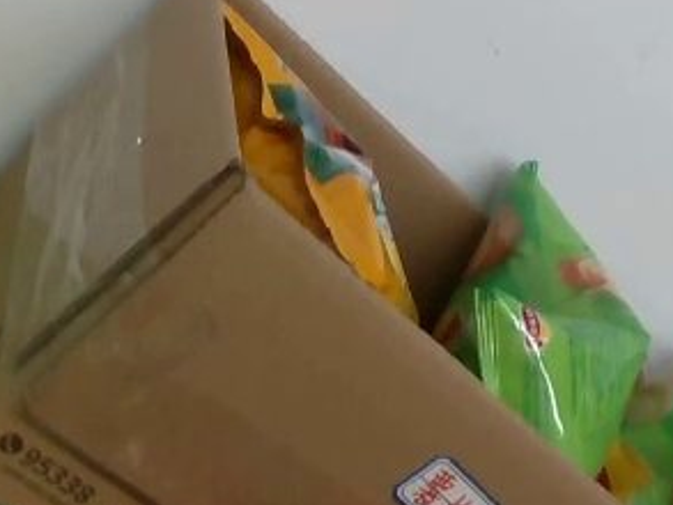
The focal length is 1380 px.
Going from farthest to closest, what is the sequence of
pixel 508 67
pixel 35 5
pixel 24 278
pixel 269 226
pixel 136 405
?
pixel 508 67
pixel 35 5
pixel 24 278
pixel 136 405
pixel 269 226

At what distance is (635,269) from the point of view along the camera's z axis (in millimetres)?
714

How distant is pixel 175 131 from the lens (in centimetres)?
45.6

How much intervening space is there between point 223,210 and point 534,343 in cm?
17.6

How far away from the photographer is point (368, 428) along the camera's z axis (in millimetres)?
453

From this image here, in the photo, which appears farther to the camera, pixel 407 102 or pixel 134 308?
pixel 407 102

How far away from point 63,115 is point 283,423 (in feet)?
0.62

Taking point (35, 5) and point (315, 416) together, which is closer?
point (315, 416)

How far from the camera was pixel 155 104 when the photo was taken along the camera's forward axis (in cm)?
48.8

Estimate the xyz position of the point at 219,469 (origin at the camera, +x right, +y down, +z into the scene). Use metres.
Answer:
(-0.039, 0.072, 0.454)

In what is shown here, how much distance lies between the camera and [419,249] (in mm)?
667

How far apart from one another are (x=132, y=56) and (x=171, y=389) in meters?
0.17

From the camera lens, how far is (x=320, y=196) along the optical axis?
470 millimetres

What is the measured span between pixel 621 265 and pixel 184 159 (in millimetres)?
339

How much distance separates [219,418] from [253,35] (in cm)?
17.7

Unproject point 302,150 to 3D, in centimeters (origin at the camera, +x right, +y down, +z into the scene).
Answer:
(-1.2, -3.6, 49.3)

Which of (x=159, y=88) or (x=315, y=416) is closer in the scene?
(x=315, y=416)

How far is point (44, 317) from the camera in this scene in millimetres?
433

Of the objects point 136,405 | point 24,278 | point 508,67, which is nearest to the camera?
point 136,405

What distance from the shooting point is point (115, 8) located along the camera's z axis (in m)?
0.59

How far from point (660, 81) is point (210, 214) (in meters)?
0.33

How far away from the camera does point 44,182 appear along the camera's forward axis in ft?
1.74

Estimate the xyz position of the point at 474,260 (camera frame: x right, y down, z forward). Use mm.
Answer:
(62, 4, 640)
